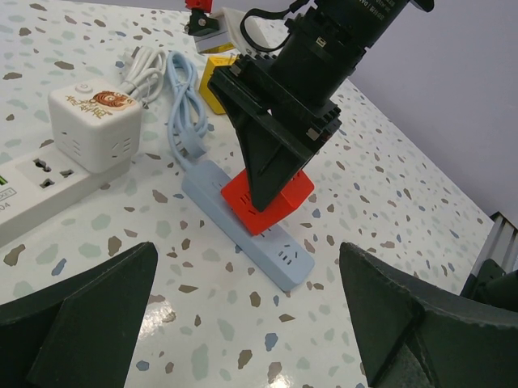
Which way in the image would the blue power strip at pixel <273, 250> need to slide to cover the white cube at pixel <95, 119>, left or right?
Answer: Left.
If you number the objects in this photo along a horizontal line so that the blue power strip at pixel <273, 250> gets a larger number than the white cube at pixel <95, 119>, do you start counting from the left or right?
Answer: Left.
Rejecting the object shown higher in the frame, which of the blue power strip at pixel <273, 250> or the white cube at pixel <95, 119> would be chosen?
Answer: The blue power strip.
